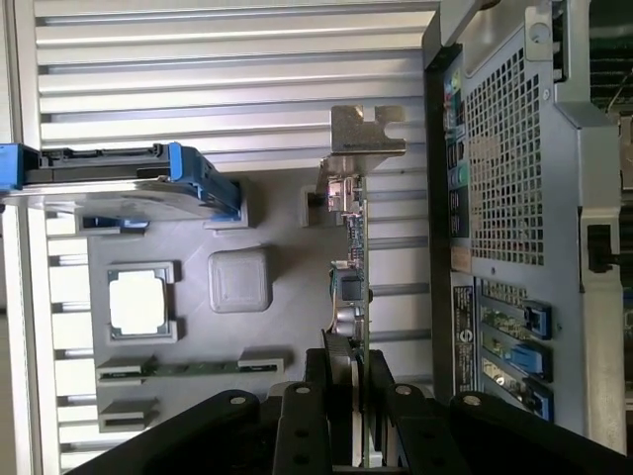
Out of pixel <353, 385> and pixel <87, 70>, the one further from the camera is pixel <87, 70>.
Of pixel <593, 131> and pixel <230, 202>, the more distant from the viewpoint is pixel <230, 202>.
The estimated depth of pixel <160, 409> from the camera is 32.2 centimetres.
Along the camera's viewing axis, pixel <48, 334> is 32.6 centimetres out.
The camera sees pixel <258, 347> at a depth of 32.2 centimetres.
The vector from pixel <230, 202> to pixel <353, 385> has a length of 15.6 centimetres.
